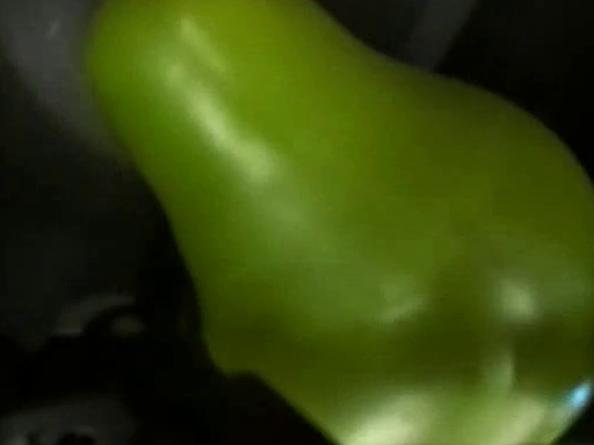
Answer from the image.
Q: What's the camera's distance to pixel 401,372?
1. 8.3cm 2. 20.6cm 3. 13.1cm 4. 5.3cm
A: 3
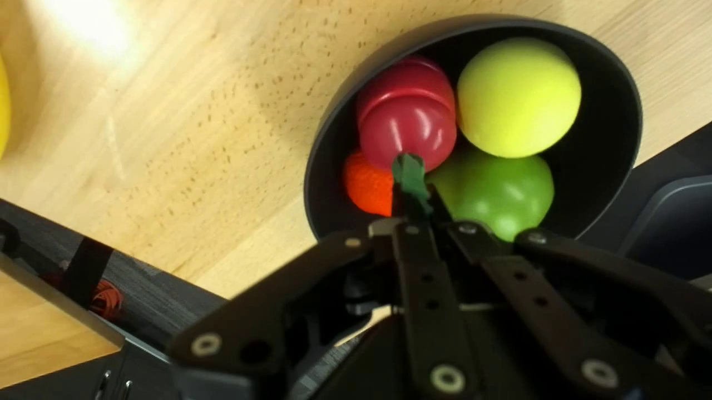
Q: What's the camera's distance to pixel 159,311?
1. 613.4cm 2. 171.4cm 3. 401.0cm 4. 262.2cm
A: 2
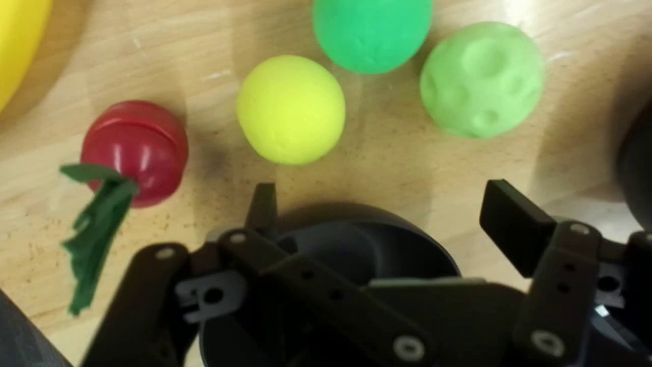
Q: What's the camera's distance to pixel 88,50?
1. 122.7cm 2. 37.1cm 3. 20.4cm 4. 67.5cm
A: 3
